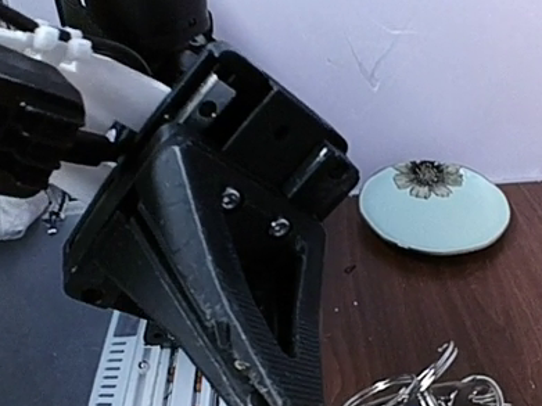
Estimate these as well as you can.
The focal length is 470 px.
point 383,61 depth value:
0.613m
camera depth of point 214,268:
0.112m
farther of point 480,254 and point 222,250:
point 480,254
